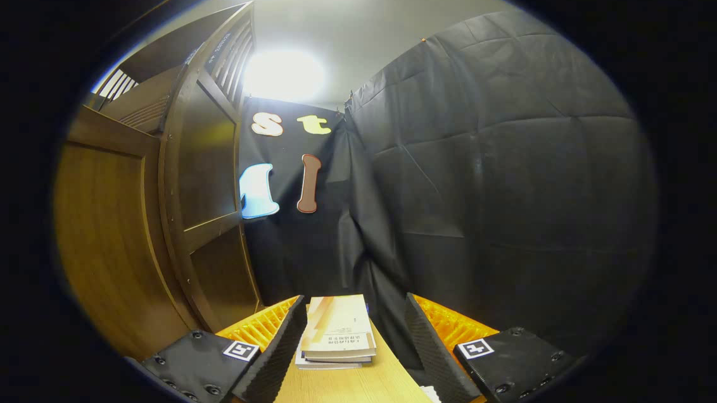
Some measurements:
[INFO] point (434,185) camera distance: 25.8 in
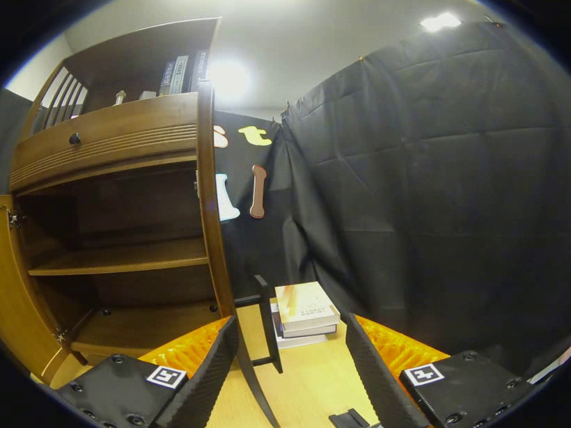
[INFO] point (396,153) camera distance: 29.4 in
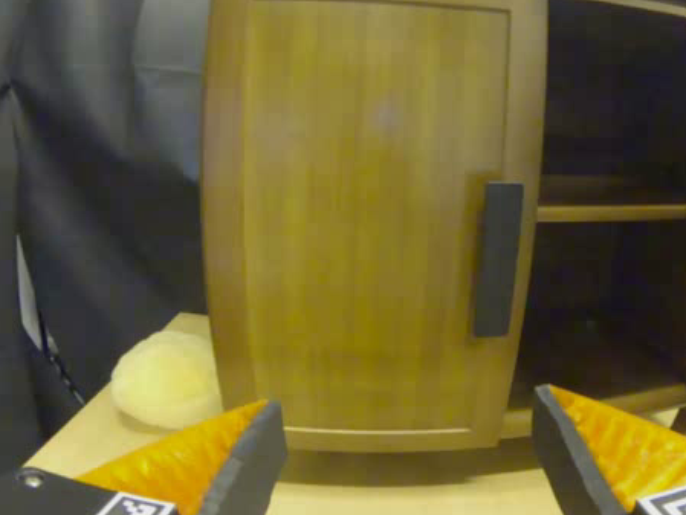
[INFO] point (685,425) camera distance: 21.7 in
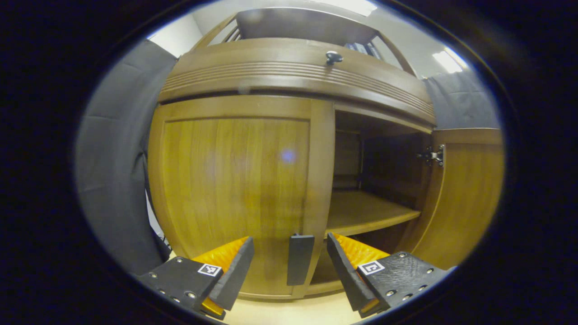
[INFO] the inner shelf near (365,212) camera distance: 11.3 in
